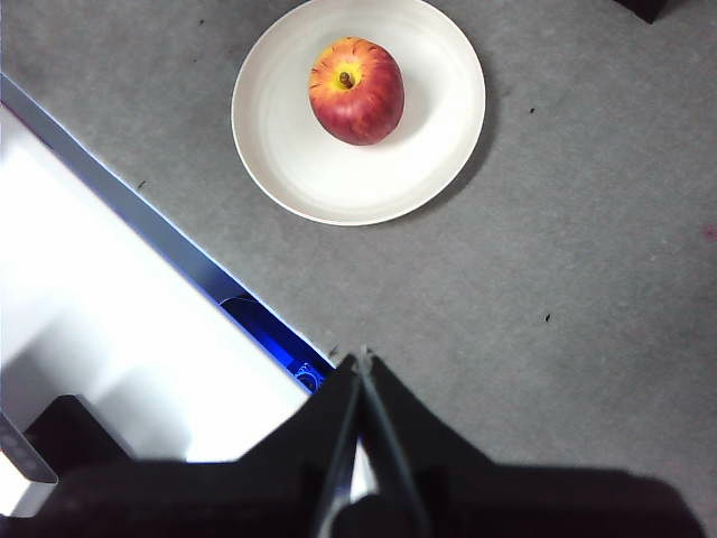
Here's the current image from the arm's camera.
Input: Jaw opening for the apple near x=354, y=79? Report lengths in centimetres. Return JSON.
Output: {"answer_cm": 6.9}
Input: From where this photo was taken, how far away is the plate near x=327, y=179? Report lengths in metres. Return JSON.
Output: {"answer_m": 0.408}
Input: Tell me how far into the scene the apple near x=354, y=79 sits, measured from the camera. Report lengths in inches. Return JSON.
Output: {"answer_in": 14.2}
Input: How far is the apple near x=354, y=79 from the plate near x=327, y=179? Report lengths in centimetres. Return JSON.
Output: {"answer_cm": 8.2}
